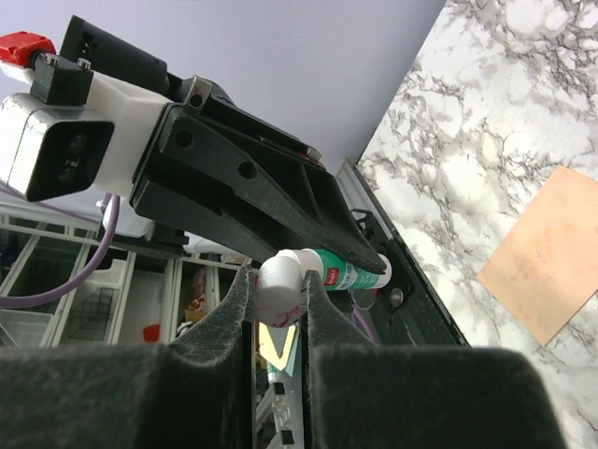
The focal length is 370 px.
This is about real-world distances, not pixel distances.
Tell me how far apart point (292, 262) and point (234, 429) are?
88mm

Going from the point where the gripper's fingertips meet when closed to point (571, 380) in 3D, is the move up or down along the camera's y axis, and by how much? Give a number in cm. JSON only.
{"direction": "down", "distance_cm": 12.7}

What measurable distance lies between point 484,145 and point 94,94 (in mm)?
477

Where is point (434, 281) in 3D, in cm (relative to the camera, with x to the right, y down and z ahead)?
(19.2, 7.8, 53.0)

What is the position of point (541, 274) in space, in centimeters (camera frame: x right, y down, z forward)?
(25.7, 5.1, 38.9)

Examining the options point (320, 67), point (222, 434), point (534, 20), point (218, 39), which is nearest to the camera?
point (222, 434)

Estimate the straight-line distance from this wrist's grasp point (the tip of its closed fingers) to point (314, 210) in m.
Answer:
0.048

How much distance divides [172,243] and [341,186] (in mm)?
432

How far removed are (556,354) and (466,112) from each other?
0.343 m

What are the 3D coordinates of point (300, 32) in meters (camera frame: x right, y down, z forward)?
(-0.003, -0.355, 0.664)

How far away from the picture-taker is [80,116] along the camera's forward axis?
0.159 m

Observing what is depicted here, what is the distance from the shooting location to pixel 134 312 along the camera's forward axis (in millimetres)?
2645

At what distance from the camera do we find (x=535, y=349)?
380 millimetres

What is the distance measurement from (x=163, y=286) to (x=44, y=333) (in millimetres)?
876

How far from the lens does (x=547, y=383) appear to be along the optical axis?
0.364m

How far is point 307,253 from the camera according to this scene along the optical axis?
0.161 metres

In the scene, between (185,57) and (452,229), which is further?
(185,57)

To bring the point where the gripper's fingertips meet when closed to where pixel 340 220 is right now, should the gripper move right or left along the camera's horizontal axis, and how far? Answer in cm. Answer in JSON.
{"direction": "right", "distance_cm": 2.6}

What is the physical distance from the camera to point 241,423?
2.64 inches

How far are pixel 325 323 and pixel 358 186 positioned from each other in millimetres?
705

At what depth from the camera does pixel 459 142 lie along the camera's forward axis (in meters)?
0.539

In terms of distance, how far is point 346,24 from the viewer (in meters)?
0.670

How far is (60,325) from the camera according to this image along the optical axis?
2141mm

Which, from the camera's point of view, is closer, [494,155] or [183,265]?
[494,155]

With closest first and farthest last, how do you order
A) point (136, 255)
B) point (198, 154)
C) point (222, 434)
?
1. point (222, 434)
2. point (198, 154)
3. point (136, 255)

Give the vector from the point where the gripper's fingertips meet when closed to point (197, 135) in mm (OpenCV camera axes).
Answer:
(-43, -62, 21)

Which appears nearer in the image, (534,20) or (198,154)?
(198,154)
